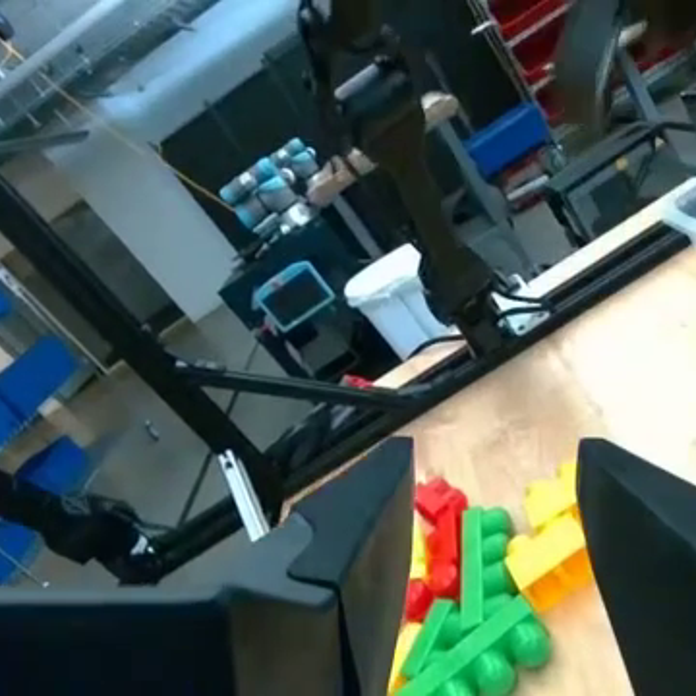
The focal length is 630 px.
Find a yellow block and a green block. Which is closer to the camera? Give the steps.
Yellow block: at (546, 561), depth ≈ 47.2 cm
Green block: at (486, 522), depth ≈ 54.7 cm
Compare the depths: 47.2 < 54.7
Closer to the camera: yellow block
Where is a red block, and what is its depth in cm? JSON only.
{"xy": [437, 499], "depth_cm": 61.5}
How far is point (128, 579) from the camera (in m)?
0.89
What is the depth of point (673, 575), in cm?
7.3
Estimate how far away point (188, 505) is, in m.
3.27
